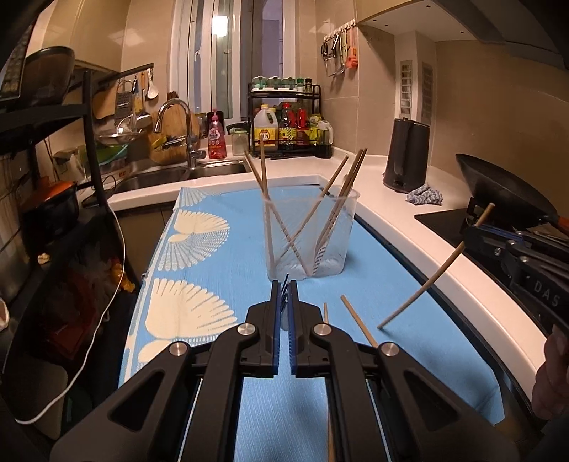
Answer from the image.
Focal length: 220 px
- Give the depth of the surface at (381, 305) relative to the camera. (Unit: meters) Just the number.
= 0.317
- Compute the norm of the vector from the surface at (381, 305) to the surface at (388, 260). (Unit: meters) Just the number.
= 0.129
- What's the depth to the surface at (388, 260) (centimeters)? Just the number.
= 41.6
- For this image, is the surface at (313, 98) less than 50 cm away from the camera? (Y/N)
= N
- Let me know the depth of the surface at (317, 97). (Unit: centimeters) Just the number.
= 107.1
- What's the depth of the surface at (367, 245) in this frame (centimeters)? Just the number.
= 46.5
